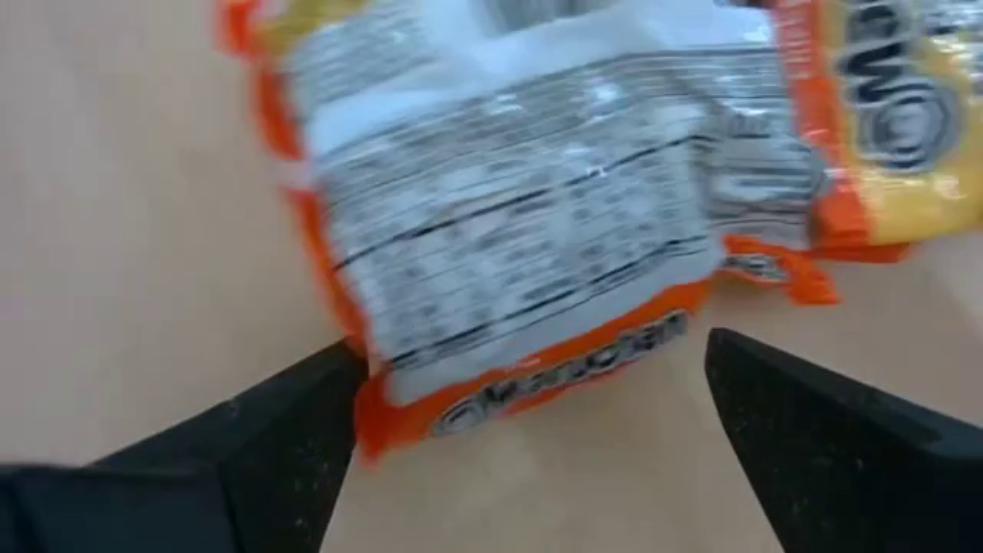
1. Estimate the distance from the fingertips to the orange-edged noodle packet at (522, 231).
1.3 inches
